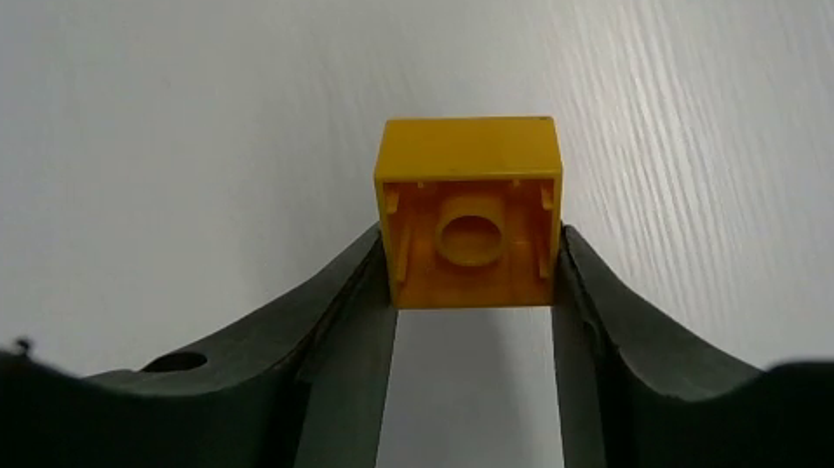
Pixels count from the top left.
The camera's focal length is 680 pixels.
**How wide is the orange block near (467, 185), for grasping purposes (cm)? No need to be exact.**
3

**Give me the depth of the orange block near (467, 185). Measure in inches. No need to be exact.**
5

